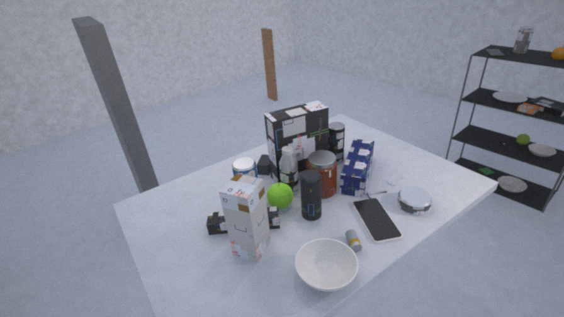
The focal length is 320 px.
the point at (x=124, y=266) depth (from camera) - 190.3 cm.
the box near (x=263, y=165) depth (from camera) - 100.9 cm.
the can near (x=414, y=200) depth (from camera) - 82.4 cm.
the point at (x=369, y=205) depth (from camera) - 85.9 cm.
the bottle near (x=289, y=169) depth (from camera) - 87.6 cm.
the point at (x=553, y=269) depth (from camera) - 168.2 cm.
